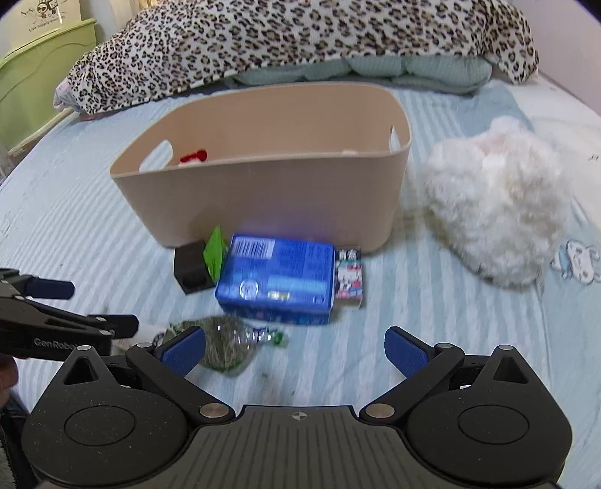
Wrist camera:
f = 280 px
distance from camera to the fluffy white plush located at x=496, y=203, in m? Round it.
Roughly 0.20 m from the viewpoint.

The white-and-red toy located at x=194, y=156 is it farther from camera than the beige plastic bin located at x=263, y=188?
Yep.

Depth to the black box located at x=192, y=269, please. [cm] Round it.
About 25 cm.

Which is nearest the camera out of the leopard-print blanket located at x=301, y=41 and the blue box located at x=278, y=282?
That would be the blue box.

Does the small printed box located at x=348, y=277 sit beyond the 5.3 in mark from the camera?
Yep.

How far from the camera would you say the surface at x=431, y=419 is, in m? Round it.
It's 0.05 m away.

